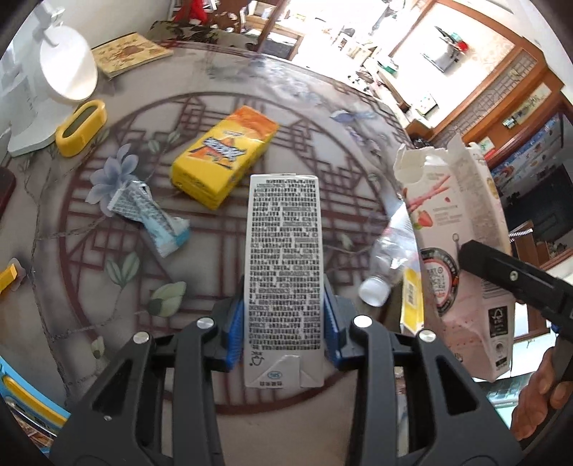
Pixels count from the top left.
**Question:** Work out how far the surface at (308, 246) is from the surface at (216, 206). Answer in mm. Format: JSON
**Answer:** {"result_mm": 135}

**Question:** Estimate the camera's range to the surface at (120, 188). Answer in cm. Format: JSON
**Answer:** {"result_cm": 17.2}

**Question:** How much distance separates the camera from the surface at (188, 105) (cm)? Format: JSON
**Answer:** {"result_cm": 26.6}

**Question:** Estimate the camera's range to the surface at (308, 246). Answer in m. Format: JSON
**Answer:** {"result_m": 0.103}

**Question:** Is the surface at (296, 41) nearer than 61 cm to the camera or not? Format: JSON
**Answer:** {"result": false}

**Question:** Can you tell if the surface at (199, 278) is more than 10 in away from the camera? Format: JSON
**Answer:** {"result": false}

